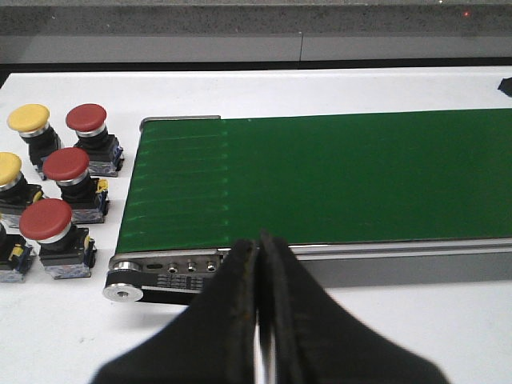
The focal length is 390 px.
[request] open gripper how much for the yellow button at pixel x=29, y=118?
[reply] 0.037m
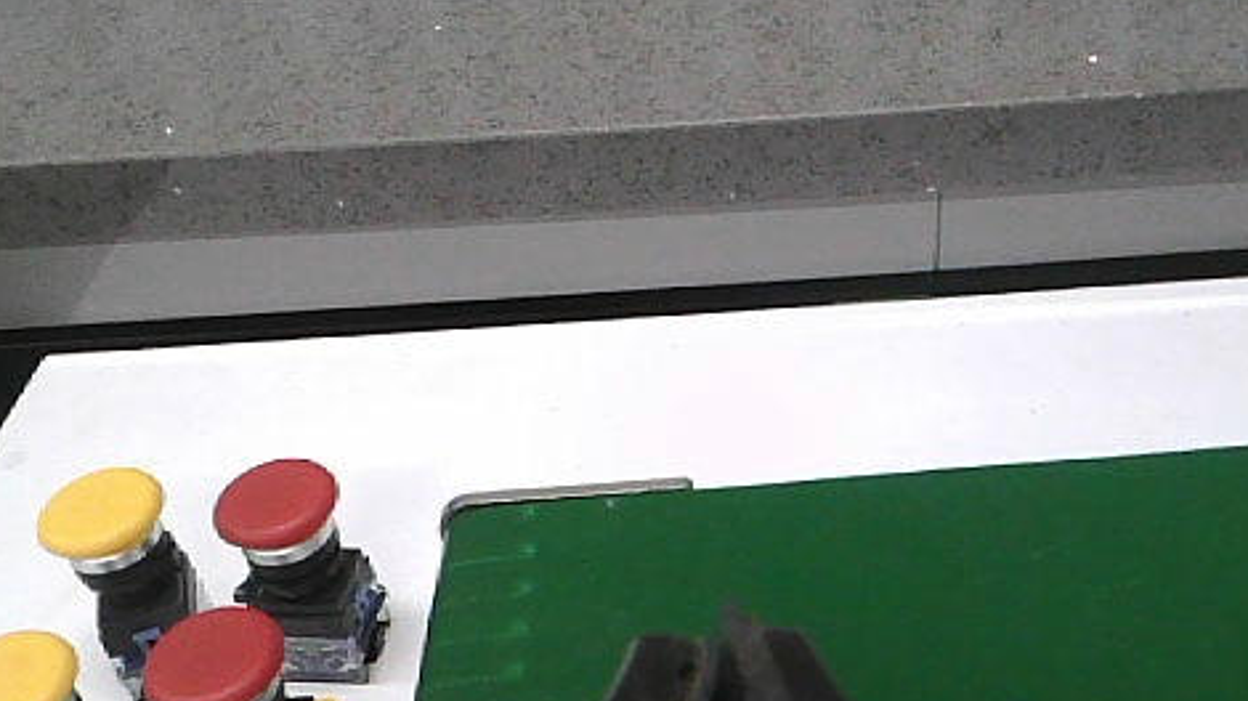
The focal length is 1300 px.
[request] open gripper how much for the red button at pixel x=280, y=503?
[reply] 0.037m
